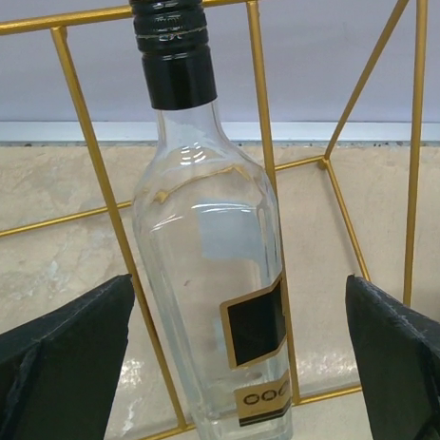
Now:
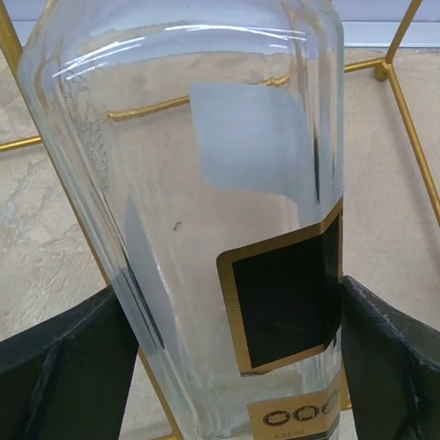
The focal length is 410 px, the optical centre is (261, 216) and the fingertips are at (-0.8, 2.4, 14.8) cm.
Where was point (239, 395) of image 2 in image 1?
[229, 385]
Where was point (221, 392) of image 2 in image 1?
[219, 383]
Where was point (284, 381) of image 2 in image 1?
[255, 374]
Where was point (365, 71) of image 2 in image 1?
[311, 164]
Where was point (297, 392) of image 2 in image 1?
[263, 381]
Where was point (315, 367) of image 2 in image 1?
[272, 364]
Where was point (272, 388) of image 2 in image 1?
[248, 379]
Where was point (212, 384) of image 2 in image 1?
[214, 378]
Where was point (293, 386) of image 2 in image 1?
[260, 377]
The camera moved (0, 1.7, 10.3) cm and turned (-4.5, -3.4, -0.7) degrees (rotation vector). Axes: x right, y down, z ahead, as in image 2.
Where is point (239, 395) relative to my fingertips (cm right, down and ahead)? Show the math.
Match in image 1: (229, 385)
Lens distortion: small
Without the rotation = (229, 385) rotated by (4.5, 3.4, 0.7) degrees = (252, 348)
Shift in y = 348 - 395 = -47 px
Pixels from centre = 348 - 216 = 132 px
Depth = (focal length × move down - pixels from centre × move ahead) / shift = (410 × 1.7 - 132 × 10.3) / (-47) = (697 - 1359.6) / (-47) = -662.6 / (-47) = 14.1 cm
Right of the camera = (x - centre x) × depth / focal length = (239 - 261) × 14.1 / 410 = -0.8 cm
Down from the camera = (y - centre y) × depth / focal length = (395 - 216) × 14.1 / 410 = 6.2 cm
From the fingertips = (right, down, depth) - fingertips = (-0.8, 6.2, 14.1) - (-0.8, 2.4, 14.8) = (0.0, 3.8, -0.7) cm
If I closed now, would that point be between the fingertips? no
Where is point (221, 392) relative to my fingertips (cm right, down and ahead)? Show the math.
Match in image 1: (219, 383)
Lens distortion: small
Without the rotation = (219, 383) rotated by (4.5, 3.4, 0.7) degrees = (243, 346)
Shift in y = 346 - 392 = -46 px
Pixels from centre = 346 - 216 = 130 px
Depth = (focal length × move down - pixels from centre × move ahead) / shift = (410 × 1.7 - 130 × 10.3) / (-46) = (697 - 1339) / (-46) = -642 / (-46) = 14.0 cm
Right of the camera = (x - centre x) × depth / focal length = (221 - 261) × 14.0 / 410 = -1.4 cm
Down from the camera = (y - centre y) × depth / focal length = (392 - 216) × 14.0 / 410 = 6.0 cm
From the fingertips = (right, down, depth) - fingertips = (-1.4, 6.0, 14.0) - (-0.8, 2.4, 14.8) = (-0.6, 3.6, -0.8) cm
If I closed now, would that point be between the fingertips? maybe
